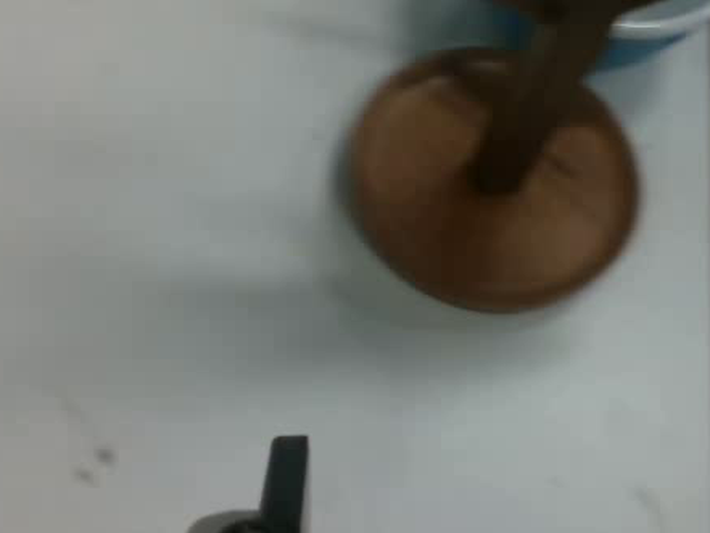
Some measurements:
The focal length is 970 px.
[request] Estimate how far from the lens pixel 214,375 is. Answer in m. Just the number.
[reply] 0.444
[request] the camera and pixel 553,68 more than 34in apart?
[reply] no
